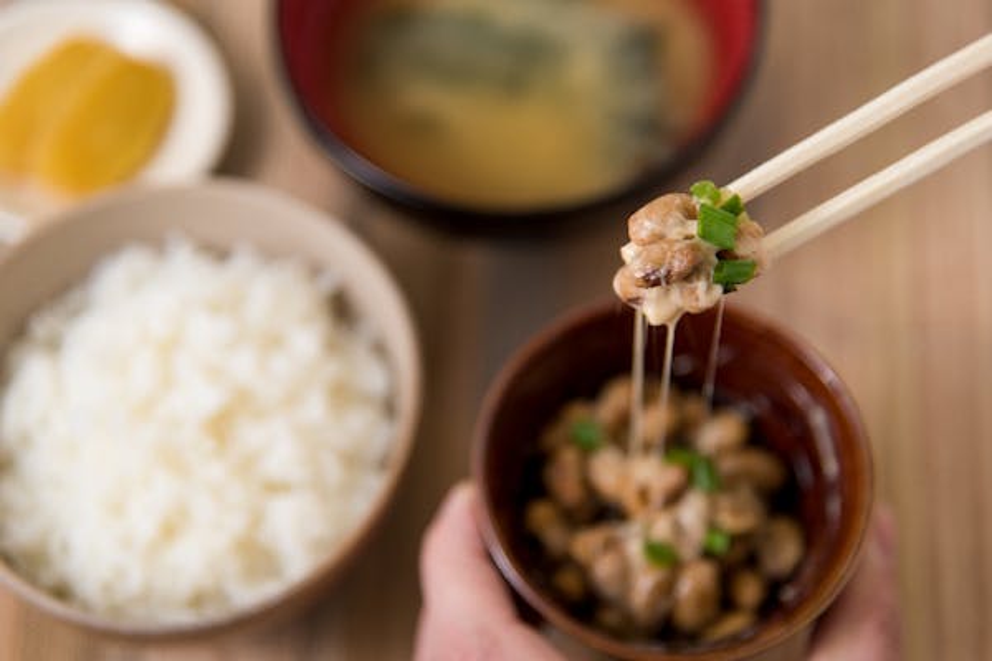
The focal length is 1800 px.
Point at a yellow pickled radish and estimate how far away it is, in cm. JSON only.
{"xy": [106, 126], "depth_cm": 49.7}
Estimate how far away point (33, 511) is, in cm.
44.9
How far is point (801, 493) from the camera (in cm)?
40.6
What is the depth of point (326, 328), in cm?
47.0
